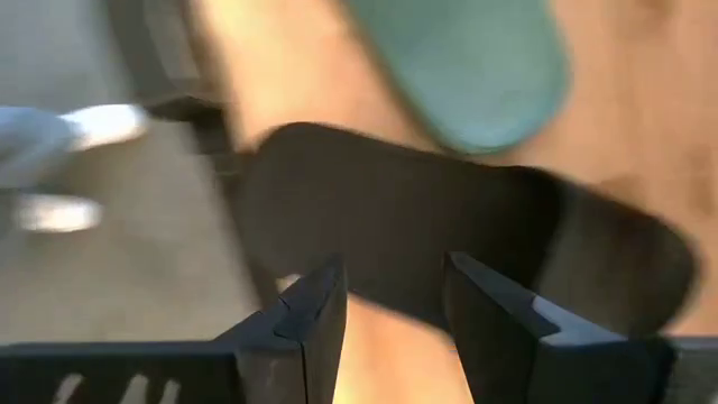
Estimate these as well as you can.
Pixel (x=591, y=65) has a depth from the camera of two hundred eighteen millimetres.
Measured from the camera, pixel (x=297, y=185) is two hundred two millimetres away.
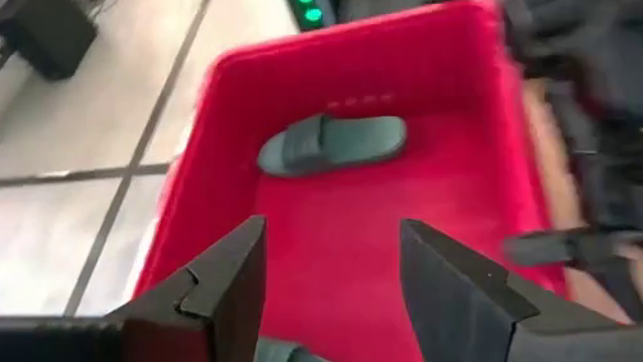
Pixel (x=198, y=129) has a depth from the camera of five hundred eighty-four millimetres.
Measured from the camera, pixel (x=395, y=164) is six hundred seventy-nine millimetres away.
